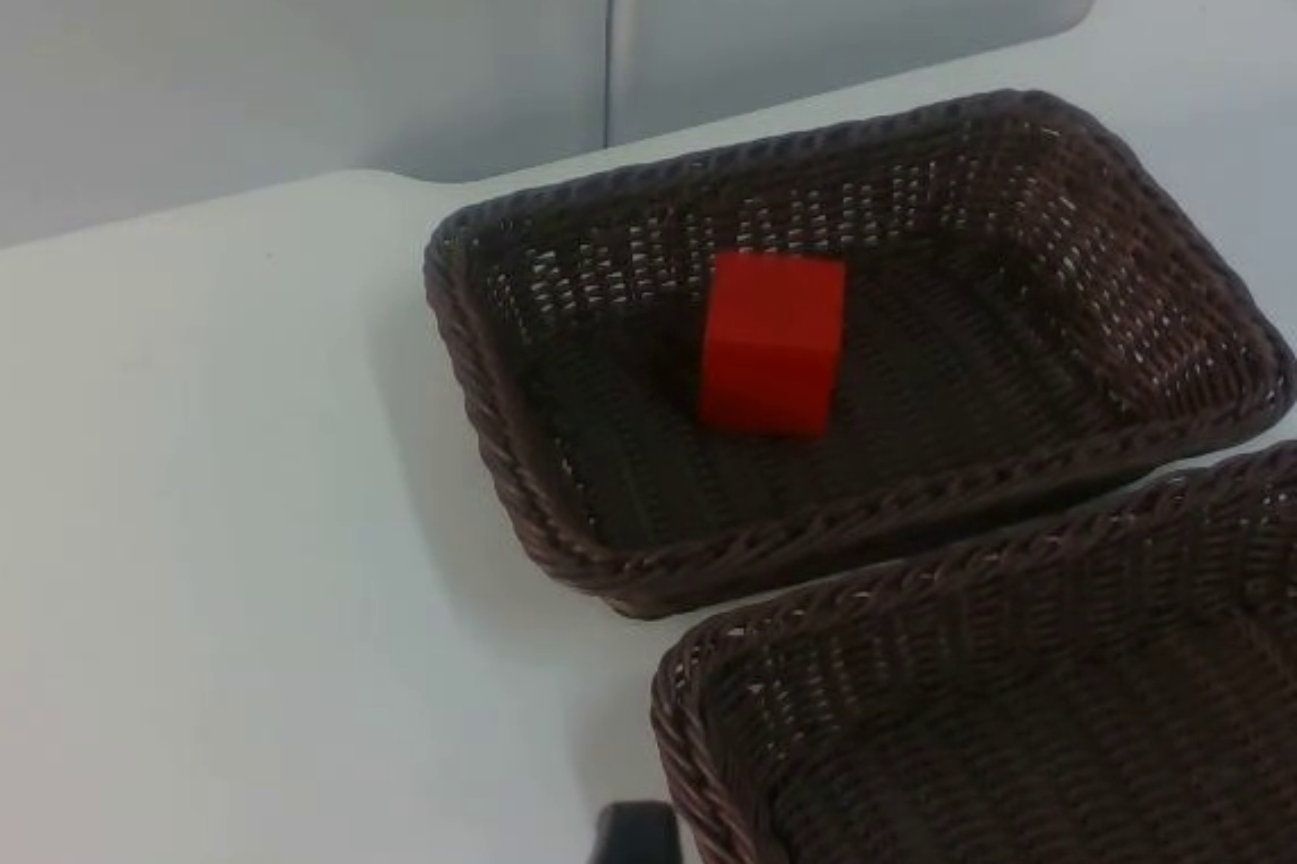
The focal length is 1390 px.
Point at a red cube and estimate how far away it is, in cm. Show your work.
Pixel: (776, 307)
Opposite edges: (766, 434), (778, 255)
Apparent span = √((778 - 766)² + (434 - 255)²) = 179 px
Real span ≈ 6.9 cm
Depth = focal length × real span / apparent span = 1390 × 6.9 / 179 = 53.6 cm
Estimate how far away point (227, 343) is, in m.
0.601
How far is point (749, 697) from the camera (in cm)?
45.4
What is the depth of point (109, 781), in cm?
48.0
